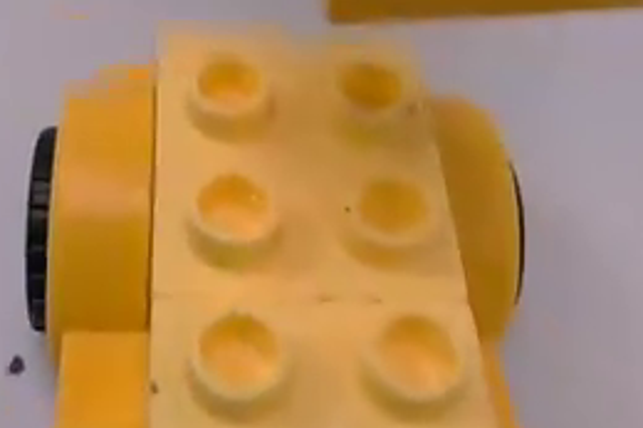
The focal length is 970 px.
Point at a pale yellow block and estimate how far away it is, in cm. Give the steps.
Pixel: (300, 184)
Edge pixels: (158, 165), (442, 168)
Size in the image = sqrt((442 - 158)^2 + (168 - 165)^2) = 284 px
True size: about 3.1 cm
Distance = focal length * true size / size in the image = 970 * 3.1 / 284 = 10.6 cm
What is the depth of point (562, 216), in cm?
15.7
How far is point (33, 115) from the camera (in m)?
0.160
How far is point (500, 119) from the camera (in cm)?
17.0
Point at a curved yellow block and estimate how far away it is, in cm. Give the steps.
Pixel: (102, 206)
Edge pixels: (54, 211), (150, 214)
Size in the image = sqrt((150 - 54)^2 + (214 - 211)^2) = 96 px
True size: about 1.1 cm
Distance = focal length * true size / size in the image = 970 * 1.1 / 96 = 11.1 cm
